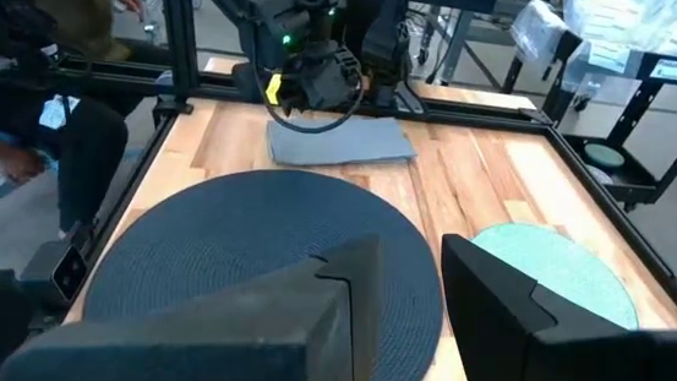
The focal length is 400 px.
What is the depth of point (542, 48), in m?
1.50
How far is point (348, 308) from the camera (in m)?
0.07
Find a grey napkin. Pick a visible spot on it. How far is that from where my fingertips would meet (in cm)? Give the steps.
Where the fingertips would meet: pixel (415, 251), depth ≈ 10.9 cm
Grey napkin: pixel (367, 140), depth ≈ 71.2 cm
Ahead = object depth - fingertip depth = 71.2 - 10.9 = 60.3 cm
Right of the fingertips ≈ -2.6 cm
Down from the fingertips ≈ -9.7 cm
Straight-line distance = √(ahead² + right² + down²) = √(60.3² + (-2.6)² + (-9.7)²) = 61.1 cm
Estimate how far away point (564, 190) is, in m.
0.71
